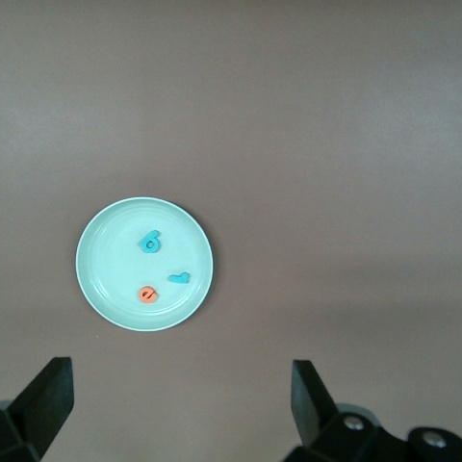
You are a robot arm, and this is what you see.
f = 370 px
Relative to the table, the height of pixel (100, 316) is 0.0 cm.
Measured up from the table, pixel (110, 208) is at 2.6 cm.
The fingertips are 39.4 cm off the table.
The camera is 54.7 cm above the table.
